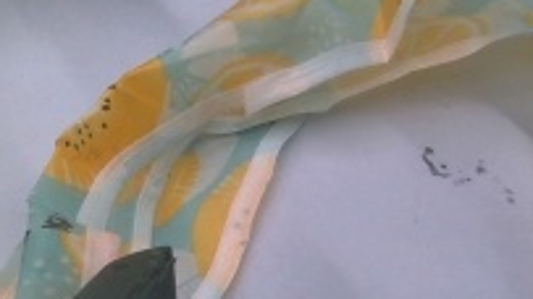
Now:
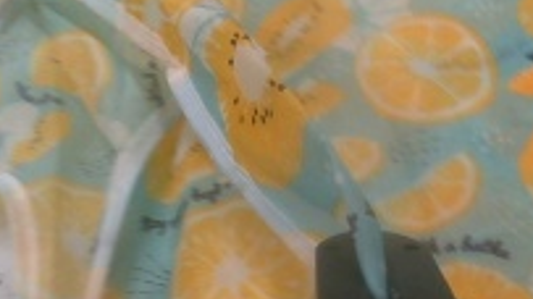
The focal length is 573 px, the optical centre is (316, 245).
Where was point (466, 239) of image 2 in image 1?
out of view
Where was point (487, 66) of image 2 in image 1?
out of view
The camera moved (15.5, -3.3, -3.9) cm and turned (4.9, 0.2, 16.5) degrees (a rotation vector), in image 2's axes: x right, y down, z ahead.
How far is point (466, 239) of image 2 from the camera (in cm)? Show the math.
Same point in image 1: out of view, so can't triangulate
Depth: about 16.0 cm
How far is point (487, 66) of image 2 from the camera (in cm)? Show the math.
Same point in image 1: out of view, so can't triangulate
Depth: about 19.6 cm
